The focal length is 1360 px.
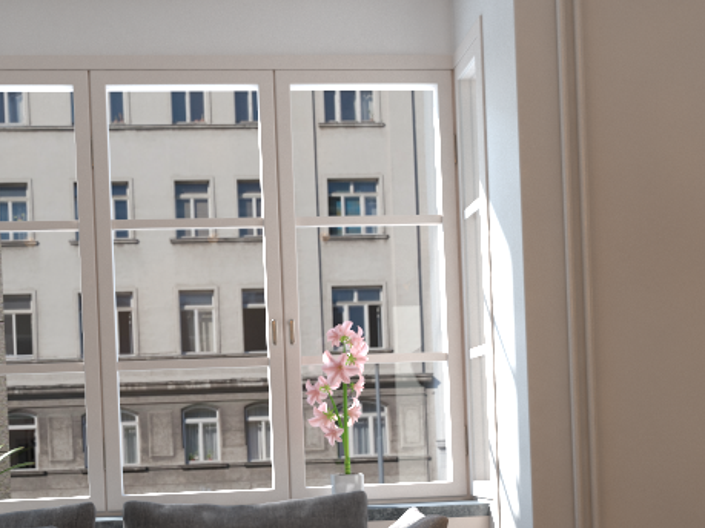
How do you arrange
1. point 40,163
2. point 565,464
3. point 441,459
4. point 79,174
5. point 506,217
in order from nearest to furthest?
1. point 565,464
2. point 506,217
3. point 79,174
4. point 441,459
5. point 40,163

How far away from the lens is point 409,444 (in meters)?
57.3

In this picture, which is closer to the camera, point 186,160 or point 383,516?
point 383,516

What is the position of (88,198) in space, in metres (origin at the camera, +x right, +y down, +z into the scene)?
(-0.98, -0.24, 5.16)

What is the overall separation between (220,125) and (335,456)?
50.1 feet

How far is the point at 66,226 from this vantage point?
515 cm

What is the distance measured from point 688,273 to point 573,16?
0.90 metres

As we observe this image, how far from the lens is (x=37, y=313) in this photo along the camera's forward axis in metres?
60.1

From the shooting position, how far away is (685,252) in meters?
4.42

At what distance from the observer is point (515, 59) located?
4.44 metres

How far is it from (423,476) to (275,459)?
52.6 meters

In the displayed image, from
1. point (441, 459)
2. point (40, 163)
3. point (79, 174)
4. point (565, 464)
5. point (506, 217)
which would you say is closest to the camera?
point (565, 464)

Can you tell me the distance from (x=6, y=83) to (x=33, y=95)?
190ft

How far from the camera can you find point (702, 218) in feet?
14.6

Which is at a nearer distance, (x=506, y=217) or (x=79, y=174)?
(x=506, y=217)

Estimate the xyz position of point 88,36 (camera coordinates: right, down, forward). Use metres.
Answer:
(-0.98, -0.84, 5.25)

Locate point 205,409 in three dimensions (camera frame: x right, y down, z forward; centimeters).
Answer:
(-641, 629, 5882)

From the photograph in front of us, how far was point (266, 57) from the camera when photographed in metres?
5.30

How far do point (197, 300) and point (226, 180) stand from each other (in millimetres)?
5343

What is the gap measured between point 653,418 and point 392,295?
54.2 m

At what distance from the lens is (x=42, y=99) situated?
2409 inches

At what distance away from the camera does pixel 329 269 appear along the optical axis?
194 ft

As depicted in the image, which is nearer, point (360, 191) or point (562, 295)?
point (562, 295)
